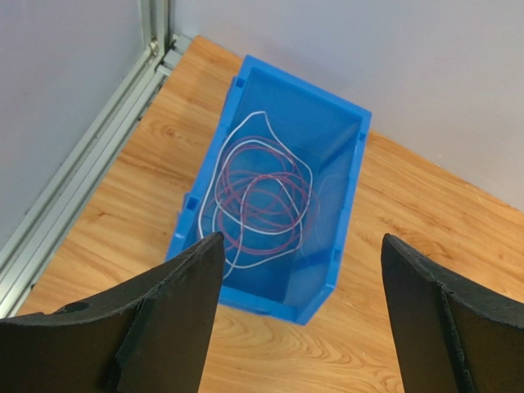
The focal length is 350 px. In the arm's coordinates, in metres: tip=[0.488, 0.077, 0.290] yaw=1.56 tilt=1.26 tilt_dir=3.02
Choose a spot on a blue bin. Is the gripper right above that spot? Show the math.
Blue bin: pixel (281, 290)
Going straight down, the gripper lands at: (218, 297)
Offset right in the picture ≈ 0.073 m
Offset up in the picture ≈ 0.012 m
Picture right, in the arm's axes = (cos(yaw), sin(yaw)) = (cos(1.56), sin(1.56)) = (0.011, 1.000)
Picture up, in the arm's axes = (-sin(yaw), cos(yaw)) = (-1.000, 0.011)
Move = offset right · picture right + offset up · picture up = 0.073 · (0.011, 1.000) + 0.012 · (-1.000, 0.011) = (-0.011, 0.073) m
Target = tip + move = (0.488, 0.077) + (-0.011, 0.073) = (0.477, 0.150) m
Distance to move = √((-0.011)² + 0.073²) = 0.074 m
Lined up (within 0.02 m)? 0.074 ≥ 0.02, so no
